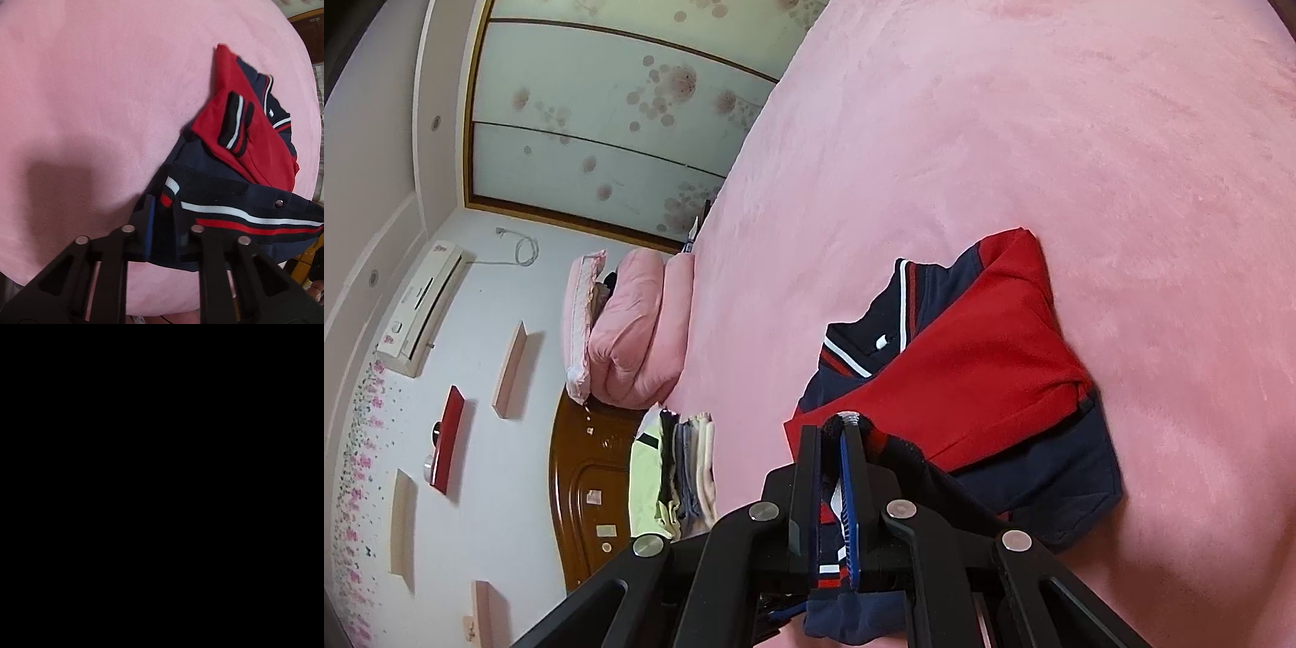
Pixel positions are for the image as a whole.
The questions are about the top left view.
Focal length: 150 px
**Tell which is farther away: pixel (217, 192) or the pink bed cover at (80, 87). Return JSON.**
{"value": "pixel (217, 192)"}

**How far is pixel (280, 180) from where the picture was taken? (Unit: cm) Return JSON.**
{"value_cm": 23.9}

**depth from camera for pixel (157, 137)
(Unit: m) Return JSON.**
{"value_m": 0.158}

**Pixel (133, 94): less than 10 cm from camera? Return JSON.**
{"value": false}

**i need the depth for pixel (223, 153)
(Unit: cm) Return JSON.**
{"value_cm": 17.6}

